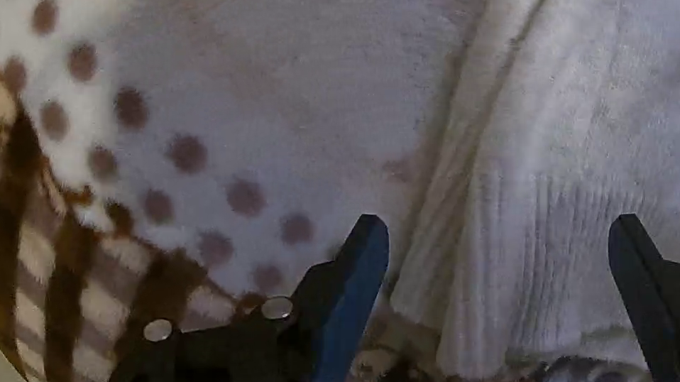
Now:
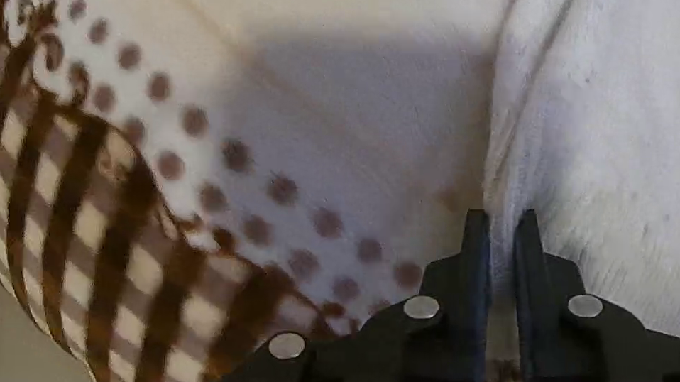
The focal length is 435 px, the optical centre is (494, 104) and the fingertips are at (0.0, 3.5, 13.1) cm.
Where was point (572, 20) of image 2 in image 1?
out of view
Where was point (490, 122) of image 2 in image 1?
[460, 75]
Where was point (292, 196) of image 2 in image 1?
[199, 162]
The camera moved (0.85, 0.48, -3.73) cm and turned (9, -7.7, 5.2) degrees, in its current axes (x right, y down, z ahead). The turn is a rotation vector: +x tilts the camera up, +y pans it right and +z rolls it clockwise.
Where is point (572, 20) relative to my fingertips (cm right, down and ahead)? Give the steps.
Match in image 1: out of view, so can't triangulate
Depth by eye ≈ 17.1 cm
Right of the camera = (x - centre x) * depth / focal length = (572 - 494) * 17.1 / 435 = 3.1 cm
Down from the camera = (y - centre y) * depth / focal length = (20 - 104) * 17.1 / 435 = -3.3 cm
Offset = (right, down, depth) - fingertips = (3.1, -3.3, 17.1) - (0.0, 3.5, 13.1) = (3.1, -6.8, 4.0) cm
Would closing now pinch that exact spot? no
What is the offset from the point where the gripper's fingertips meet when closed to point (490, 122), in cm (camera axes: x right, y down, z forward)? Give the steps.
Match in image 1: (460, 75)
Lens distortion: small
Without the rotation = (460, 75) rotated by (-9, 7.7, -5.2) degrees = (519, 144)
Shift in x = 519 - 490 = 29 px
Pixels from centre = 519 - 494 = 25 px
Depth = (focal length * move right - pixels from centre * move ahead) / shift = (435 * 0.85 - 25 * (-3.73)) / 29 = (369.75 - (-93.25)) / 29 = 463 / 29 = 16.0 cm
Right of the camera = (x - centre x) * depth / focal length = (490 - 494) * 16.0 / 435 = -0.1 cm
Down from the camera = (y - centre y) * depth / focal length = (122 - 104) * 16.0 / 435 = 0.7 cm
Offset = (right, down, depth) - fingertips = (-0.1, 0.7, 16.0) - (0.0, 3.5, 13.1) = (-0.1, -2.8, 2.9) cm
Would closing now pinch that exact spot? no
